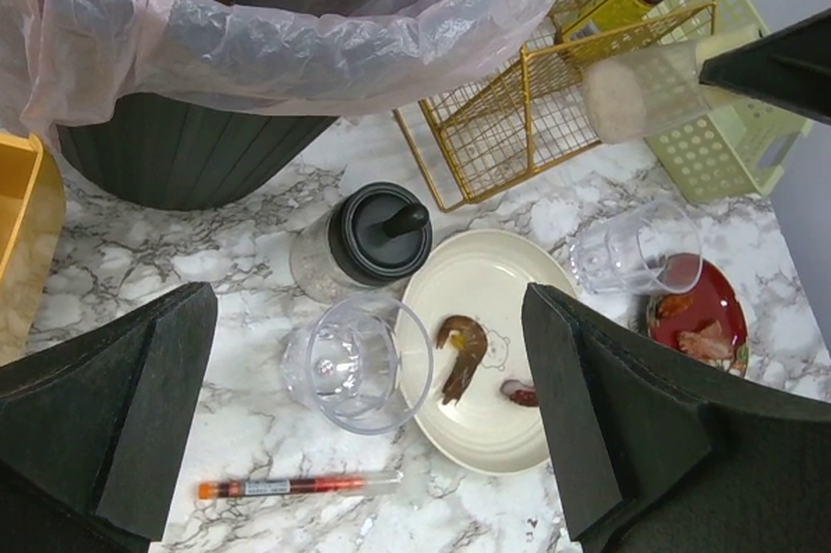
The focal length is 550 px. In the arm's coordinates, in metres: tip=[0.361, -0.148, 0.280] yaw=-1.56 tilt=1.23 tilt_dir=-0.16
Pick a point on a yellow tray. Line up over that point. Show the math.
Yellow tray: pixel (2, 183)
Where the gripper would land: (215, 362)
Error right in the image ≈ -0.118 m
Error up in the image ≈ 0.064 m
Image right, in the arm's axes = (cos(yaw), sin(yaw)) = (cos(-1.56), sin(-1.56)) = (0.011, -1.000)
Image up, in the arm's axes = (-sin(yaw), cos(yaw)) = (1.000, 0.011)
Move = error right * image right + error up * image up = -0.118 * (0.011, -1.000) + 0.064 * (1.000, 0.011) = (0.063, 0.119) m
Target = tip + move = (0.361, -0.148) + (0.063, 0.119) = (0.424, -0.029) m
Length of the move = sqrt(0.063^2 + 0.119^2) = 0.135 m
Lined up already (within 0.02 m)? 0.135 >= 0.02, so no
